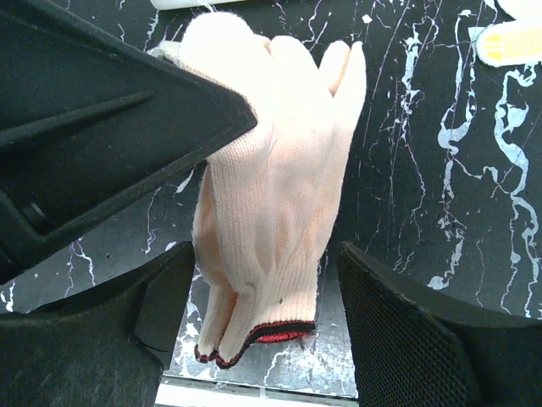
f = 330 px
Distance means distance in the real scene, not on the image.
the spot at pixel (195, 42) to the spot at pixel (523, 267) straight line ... 24 centimetres
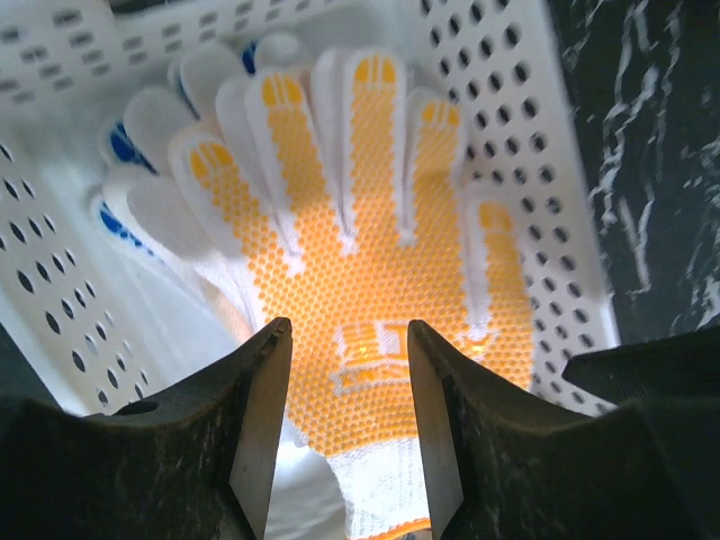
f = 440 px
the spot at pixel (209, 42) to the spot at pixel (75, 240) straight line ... 10 centimetres
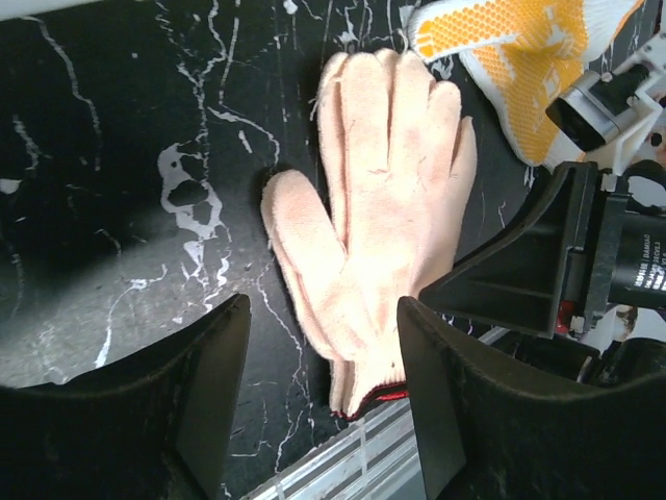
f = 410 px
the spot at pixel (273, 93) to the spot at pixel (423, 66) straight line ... 10 centimetres
